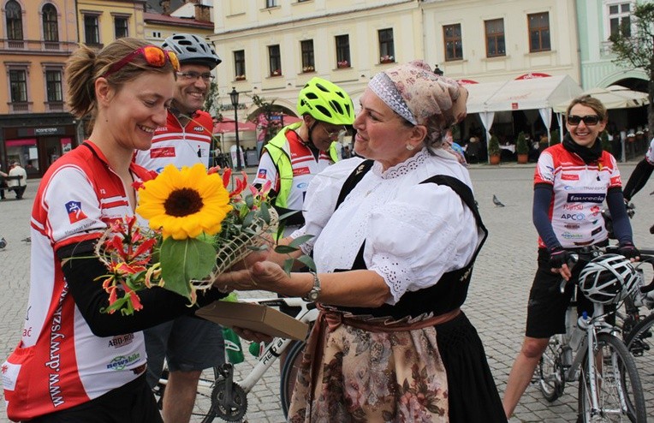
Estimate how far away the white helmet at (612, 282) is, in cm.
415.6
